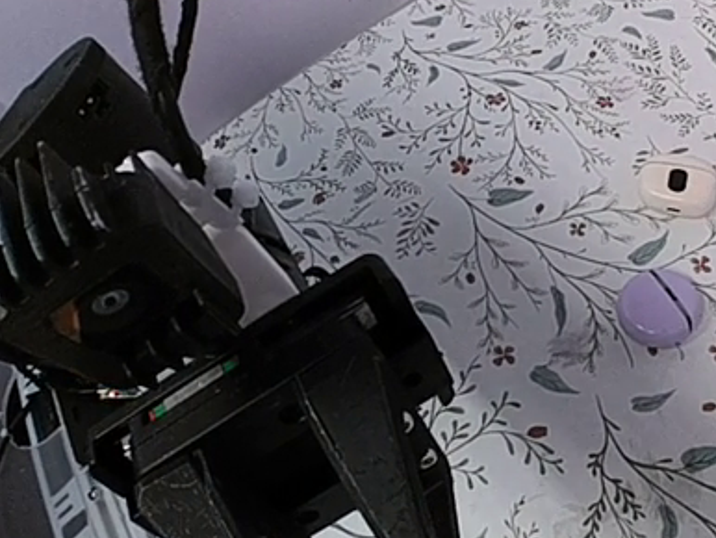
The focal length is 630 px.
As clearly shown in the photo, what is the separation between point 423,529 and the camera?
0.13m

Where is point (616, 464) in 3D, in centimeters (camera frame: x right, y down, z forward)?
(14.0, 10.8, 31.4)

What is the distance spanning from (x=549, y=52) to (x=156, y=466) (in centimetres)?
48.7

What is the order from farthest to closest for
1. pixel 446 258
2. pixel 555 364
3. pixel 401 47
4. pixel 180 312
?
pixel 401 47 → pixel 446 258 → pixel 555 364 → pixel 180 312

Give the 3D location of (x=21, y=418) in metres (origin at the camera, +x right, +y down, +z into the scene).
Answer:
(-0.301, 0.126, 0.497)

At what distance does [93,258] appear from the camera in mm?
93

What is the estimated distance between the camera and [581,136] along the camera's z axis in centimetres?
44.9

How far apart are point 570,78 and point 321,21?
31.3 centimetres

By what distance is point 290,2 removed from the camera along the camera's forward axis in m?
0.64

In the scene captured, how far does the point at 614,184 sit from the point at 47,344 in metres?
0.40

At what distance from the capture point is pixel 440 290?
418 mm

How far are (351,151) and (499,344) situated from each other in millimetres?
225

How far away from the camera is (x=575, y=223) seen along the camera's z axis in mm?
409

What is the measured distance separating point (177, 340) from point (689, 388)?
0.989 feet

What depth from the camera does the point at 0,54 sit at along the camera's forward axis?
0.52 m

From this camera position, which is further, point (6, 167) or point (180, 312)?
point (6, 167)

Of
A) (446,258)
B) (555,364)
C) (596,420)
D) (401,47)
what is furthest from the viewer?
(401,47)

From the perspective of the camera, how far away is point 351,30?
27.68 inches

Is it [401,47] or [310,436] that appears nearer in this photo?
[310,436]

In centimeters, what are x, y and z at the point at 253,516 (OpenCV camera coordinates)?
(-2.8, 6.2, 15.1)

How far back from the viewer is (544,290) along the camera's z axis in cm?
39.0

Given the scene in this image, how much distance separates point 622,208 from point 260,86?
0.44 metres

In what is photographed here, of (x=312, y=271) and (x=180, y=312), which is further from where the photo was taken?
(x=312, y=271)
